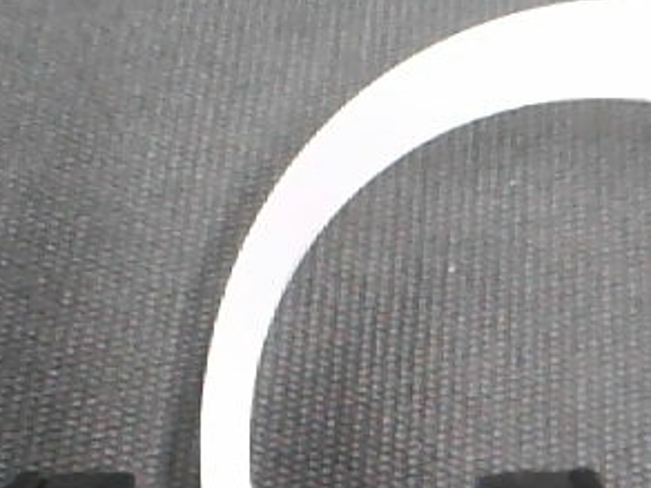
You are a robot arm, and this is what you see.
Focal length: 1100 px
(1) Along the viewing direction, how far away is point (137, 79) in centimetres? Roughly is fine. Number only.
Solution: 21
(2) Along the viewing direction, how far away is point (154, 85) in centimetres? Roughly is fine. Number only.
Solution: 21
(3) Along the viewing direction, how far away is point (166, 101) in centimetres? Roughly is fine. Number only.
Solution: 21
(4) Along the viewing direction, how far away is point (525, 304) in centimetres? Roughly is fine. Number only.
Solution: 21
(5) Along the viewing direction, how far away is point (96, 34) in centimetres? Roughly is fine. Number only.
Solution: 22
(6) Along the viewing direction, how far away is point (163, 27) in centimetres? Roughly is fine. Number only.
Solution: 22
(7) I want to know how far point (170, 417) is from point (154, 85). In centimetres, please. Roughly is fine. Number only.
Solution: 7
